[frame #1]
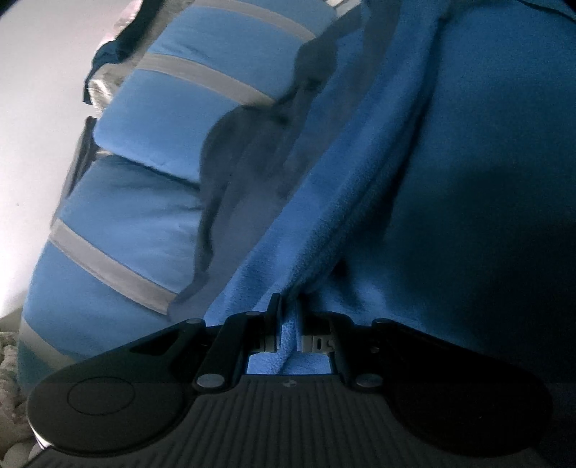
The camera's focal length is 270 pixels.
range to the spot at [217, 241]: 33.7 centimeters
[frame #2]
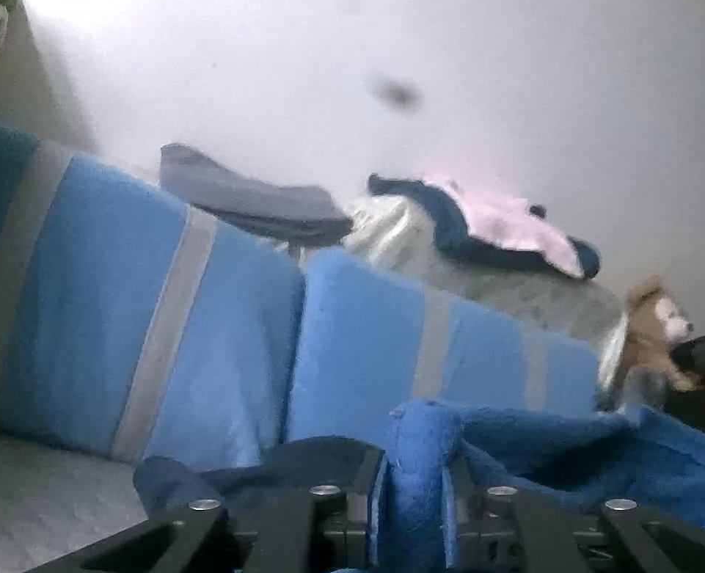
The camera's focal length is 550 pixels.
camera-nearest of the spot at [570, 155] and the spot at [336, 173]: the spot at [336, 173]
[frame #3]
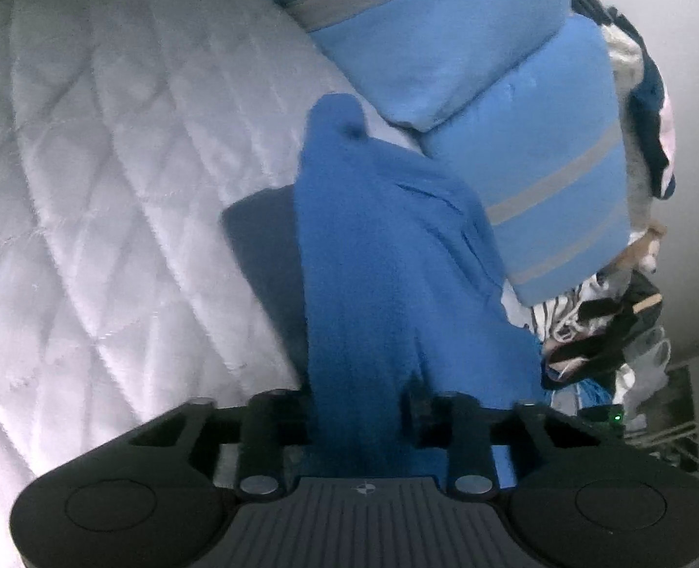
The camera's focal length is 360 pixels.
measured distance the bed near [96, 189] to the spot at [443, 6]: 32.2 centimeters
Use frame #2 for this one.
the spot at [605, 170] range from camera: 115.3 centimeters
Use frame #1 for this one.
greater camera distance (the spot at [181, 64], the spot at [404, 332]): the spot at [181, 64]
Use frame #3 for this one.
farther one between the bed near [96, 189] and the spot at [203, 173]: the spot at [203, 173]
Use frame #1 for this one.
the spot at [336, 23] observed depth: 36.1 centimeters
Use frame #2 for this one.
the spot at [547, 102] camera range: 108.5 centimeters
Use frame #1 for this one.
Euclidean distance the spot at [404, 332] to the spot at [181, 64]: 52.2 centimeters
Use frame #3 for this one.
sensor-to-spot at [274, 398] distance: 10.0 centimeters
